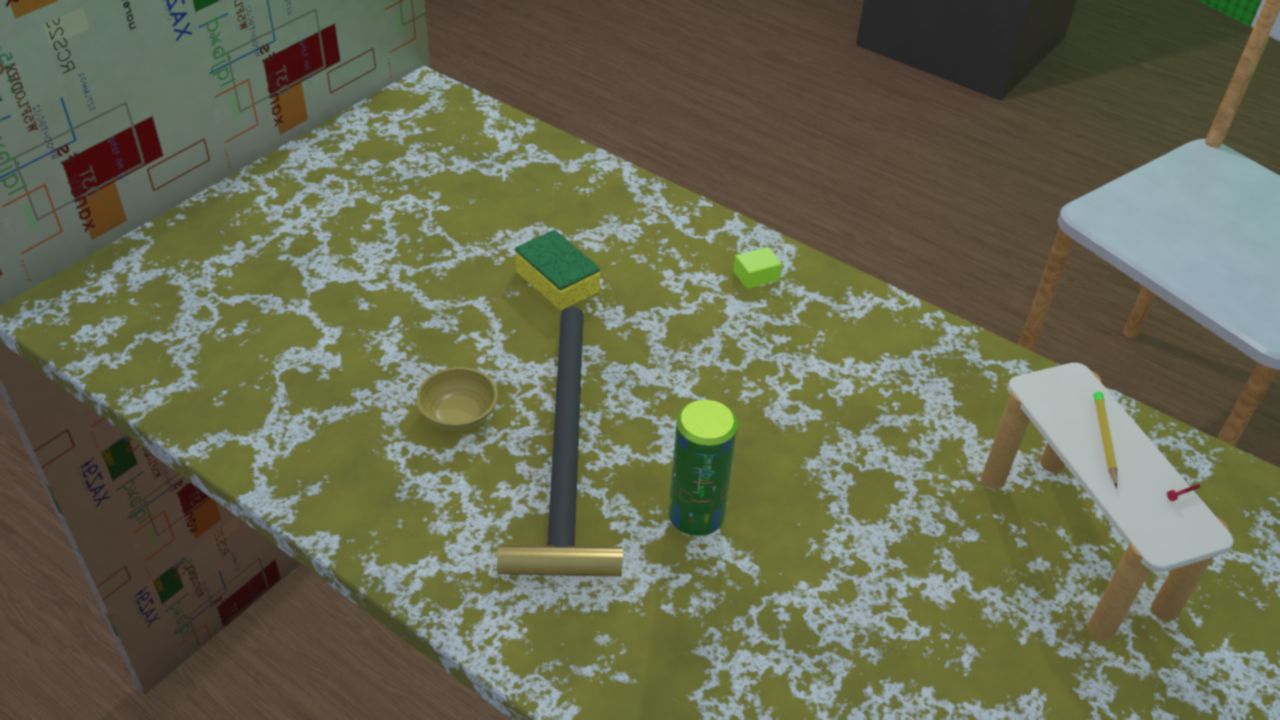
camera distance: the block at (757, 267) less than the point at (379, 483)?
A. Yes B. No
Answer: B. No
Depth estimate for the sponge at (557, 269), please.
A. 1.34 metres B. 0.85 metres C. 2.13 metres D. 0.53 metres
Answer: A. 1.34 metres
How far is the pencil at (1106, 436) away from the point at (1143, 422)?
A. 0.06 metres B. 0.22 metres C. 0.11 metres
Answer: B. 0.22 metres
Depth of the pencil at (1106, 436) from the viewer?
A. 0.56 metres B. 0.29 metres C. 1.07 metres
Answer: C. 1.07 metres
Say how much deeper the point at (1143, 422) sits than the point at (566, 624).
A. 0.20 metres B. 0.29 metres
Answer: A. 0.20 metres
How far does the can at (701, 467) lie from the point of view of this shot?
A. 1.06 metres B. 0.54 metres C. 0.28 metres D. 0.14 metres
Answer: A. 1.06 metres
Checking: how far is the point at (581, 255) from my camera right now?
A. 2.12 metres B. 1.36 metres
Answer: B. 1.36 metres
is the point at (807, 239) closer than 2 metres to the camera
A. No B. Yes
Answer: A. No
